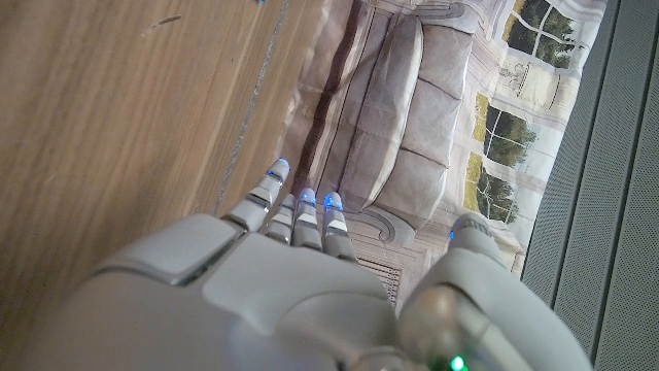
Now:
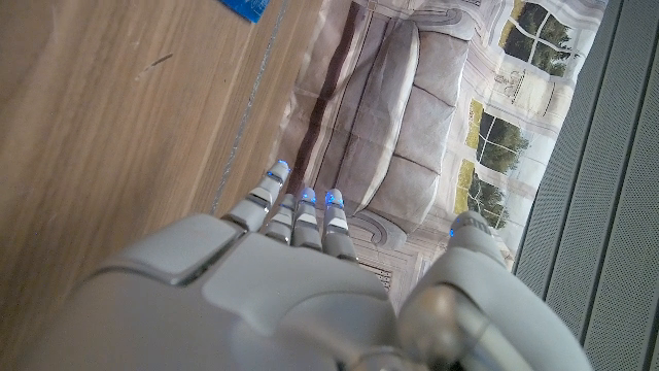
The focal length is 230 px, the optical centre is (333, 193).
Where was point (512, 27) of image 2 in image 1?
[515, 20]
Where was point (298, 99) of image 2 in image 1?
[302, 95]
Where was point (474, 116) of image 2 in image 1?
[480, 109]
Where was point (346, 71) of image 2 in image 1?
[350, 66]
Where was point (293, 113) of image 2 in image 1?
[297, 109]
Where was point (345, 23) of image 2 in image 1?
[348, 19]
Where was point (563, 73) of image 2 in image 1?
[568, 65]
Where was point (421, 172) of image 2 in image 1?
[429, 166]
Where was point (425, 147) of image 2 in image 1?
[432, 141]
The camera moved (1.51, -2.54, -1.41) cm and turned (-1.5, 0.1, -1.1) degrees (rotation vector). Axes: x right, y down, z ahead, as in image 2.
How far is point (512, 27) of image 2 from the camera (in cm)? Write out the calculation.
Match in image 1: (515, 20)
Lens distortion: small, but non-square pixels can throw off triangulation
Estimated depth ≈ 73.2 cm
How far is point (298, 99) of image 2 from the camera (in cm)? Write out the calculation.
Match in image 1: (302, 95)
Lens distortion: small, but non-square pixels can throw off triangulation
Estimated depth ≈ 62.3 cm
